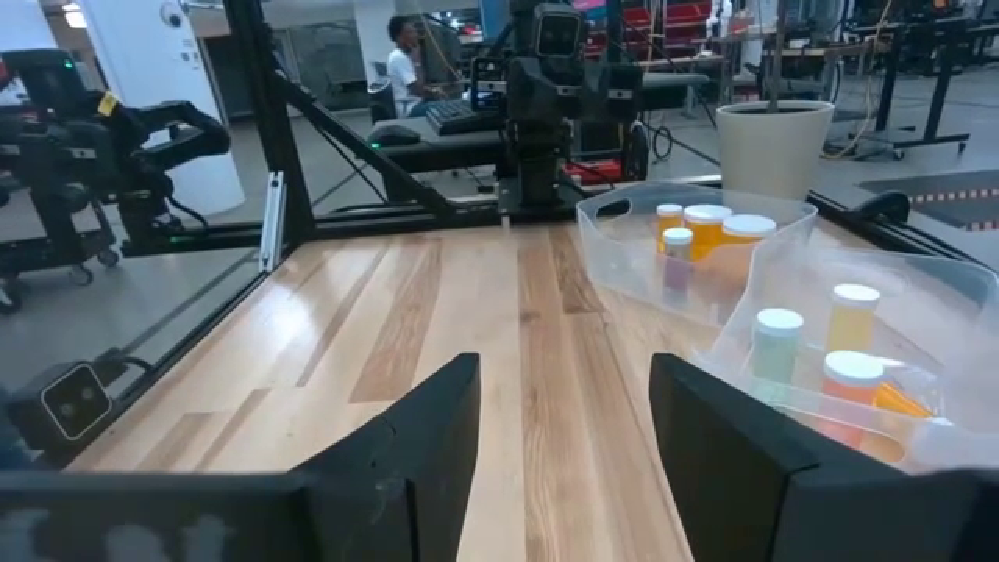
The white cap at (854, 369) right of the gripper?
yes
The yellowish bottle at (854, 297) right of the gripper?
yes
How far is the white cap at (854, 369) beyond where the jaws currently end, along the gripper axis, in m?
about 0.137 meters
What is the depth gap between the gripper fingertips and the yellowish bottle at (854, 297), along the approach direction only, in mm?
about 212 millimeters
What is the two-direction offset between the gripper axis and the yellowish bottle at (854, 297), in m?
0.221 meters to the right, 0.069 meters down
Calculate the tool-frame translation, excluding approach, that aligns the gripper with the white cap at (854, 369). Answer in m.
0.175 meters to the right, 0.080 meters down
